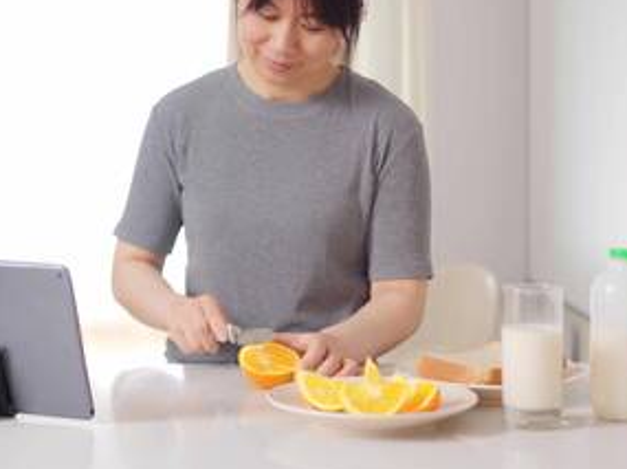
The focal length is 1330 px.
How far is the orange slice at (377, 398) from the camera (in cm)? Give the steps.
Edges: (342, 390), (412, 391)
Real size: about 7.6 cm
Apparent size = sqrt((412 - 342)^2 + (391 - 390)^2) = 70 px
Depth = focal length * real size / apparent size = 1330 * 7.6 / 70 = 144.4 cm
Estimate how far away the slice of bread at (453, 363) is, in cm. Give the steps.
Edges: (416, 365), (501, 365)
Real size: about 10.5 cm
Apparent size = 501 - 416 = 85 px
Depth = focal length * real size / apparent size = 1330 * 10.5 / 85 = 164.3 cm
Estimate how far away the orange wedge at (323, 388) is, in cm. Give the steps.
Edges: (294, 381), (342, 393)
Real size: about 5.5 cm
Apparent size = sqrt((342 - 294)^2 + (393 - 381)^2) = 49 px
Depth = focal length * real size / apparent size = 1330 * 5.5 / 49 = 149.3 cm
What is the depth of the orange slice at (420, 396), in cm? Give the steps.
Edges: (404, 405), (440, 404)
Real size: about 3.8 cm
Apparent size = sqrt((440 - 404)^2 + (405 - 404)^2) = 36 px
Depth = focal length * real size / apparent size = 1330 * 3.8 / 36 = 140.4 cm
